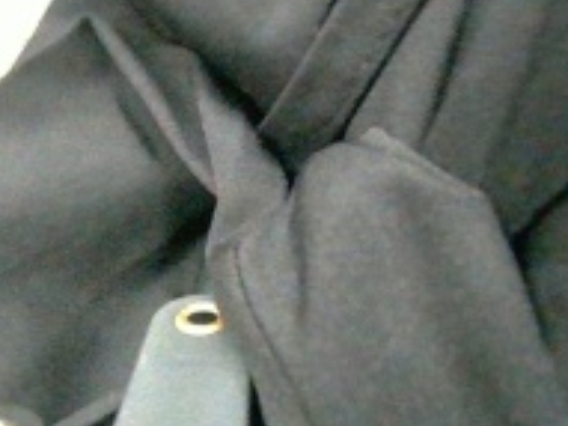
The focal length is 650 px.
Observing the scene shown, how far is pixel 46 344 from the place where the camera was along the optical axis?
12.9 centimetres

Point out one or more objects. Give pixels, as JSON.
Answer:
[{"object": "black fabric garment", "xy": [432, 305]}]

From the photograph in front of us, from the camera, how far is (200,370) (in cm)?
7.4

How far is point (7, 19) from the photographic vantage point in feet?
0.833

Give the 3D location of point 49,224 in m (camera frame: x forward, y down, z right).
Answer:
(0.134, 0.002, -0.049)

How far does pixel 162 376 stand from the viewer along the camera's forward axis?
73 millimetres

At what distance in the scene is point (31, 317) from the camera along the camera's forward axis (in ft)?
0.429

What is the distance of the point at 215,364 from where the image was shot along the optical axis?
0.075 m

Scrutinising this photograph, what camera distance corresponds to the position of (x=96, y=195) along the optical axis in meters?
0.137

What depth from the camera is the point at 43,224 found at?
0.439 feet
